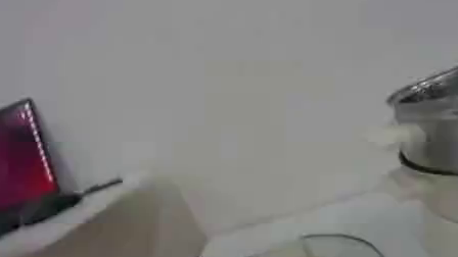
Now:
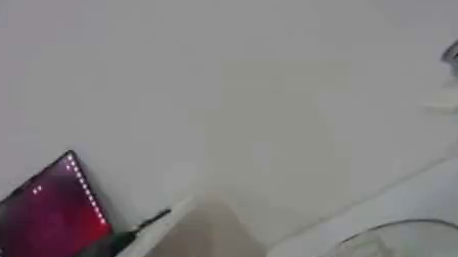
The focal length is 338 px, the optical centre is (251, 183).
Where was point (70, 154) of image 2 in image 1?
[27, 103]
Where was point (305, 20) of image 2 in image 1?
[287, 31]
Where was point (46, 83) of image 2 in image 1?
[16, 24]
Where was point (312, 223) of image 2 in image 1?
[255, 221]
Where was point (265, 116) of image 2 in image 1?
[232, 111]
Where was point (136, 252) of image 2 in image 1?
[79, 215]
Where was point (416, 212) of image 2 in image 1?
[347, 229]
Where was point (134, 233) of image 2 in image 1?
[80, 195]
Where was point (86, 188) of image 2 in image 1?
[38, 141]
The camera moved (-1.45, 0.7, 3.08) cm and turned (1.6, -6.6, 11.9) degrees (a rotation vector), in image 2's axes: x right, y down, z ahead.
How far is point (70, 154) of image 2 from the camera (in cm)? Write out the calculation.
In image 1: (27, 103)
Lens distortion: small
With the camera's turn undone = (27, 103) rotated by (-1.6, 6.6, -11.9) degrees = (70, 158)
Parallax in y = 158 - 154 = 4 px, too small to triangulate
Depth ~ 84.3 cm
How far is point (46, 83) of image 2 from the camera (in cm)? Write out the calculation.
In image 1: (16, 24)
Lens distortion: small
With the camera's turn undone = (16, 24) rotated by (-1.6, 6.6, -11.9) degrees = (48, 90)
Parallax in y = 90 - 83 = 7 px, too small to triangulate
Depth ~ 79.3 cm
